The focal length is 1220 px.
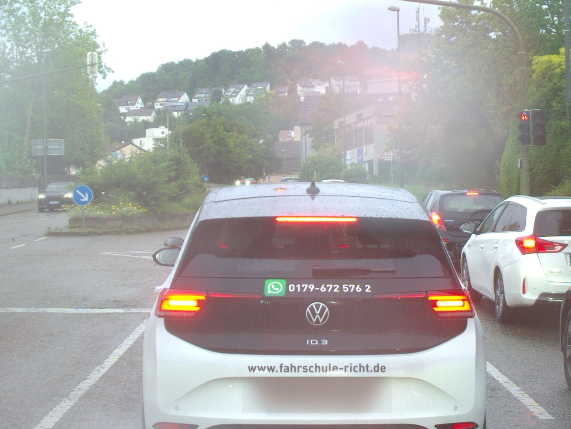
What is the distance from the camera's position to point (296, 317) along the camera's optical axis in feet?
18.8

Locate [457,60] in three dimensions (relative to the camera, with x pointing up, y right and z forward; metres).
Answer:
(7.21, 8.12, 57.61)

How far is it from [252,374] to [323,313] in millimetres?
436

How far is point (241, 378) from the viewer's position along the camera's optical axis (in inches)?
225

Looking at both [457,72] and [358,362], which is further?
[457,72]

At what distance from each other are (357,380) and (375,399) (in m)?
0.13

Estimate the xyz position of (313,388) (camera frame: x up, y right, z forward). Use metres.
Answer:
(-0.81, 0.13, 5.72)

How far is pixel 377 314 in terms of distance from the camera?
227 inches

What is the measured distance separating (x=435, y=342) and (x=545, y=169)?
2772 centimetres

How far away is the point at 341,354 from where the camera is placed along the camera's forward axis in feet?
18.9

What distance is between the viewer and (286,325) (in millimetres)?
5756

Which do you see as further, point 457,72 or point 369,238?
point 457,72

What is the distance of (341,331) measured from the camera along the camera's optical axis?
579cm

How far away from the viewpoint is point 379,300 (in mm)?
5820

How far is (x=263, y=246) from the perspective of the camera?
587 cm

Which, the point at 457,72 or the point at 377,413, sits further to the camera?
the point at 457,72

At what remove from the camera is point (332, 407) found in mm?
5759

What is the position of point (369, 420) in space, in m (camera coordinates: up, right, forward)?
(-0.95, 0.39, 5.70)

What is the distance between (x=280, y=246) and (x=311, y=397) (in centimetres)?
72

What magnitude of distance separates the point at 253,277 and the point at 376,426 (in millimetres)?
906

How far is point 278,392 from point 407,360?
657 millimetres
